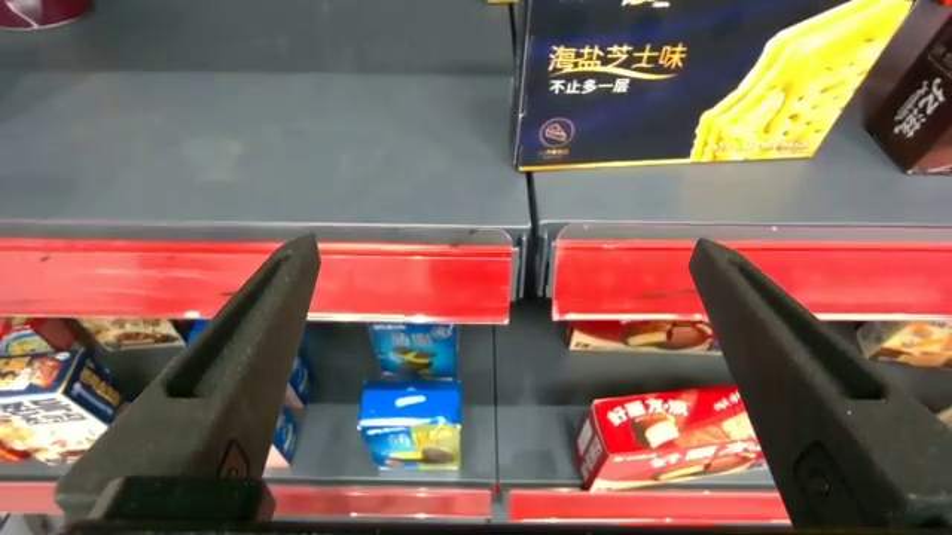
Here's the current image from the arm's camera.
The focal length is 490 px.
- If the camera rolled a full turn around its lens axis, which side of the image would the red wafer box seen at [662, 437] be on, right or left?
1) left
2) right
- 2)
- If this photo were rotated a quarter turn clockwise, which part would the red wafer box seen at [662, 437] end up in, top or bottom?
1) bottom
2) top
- 1)
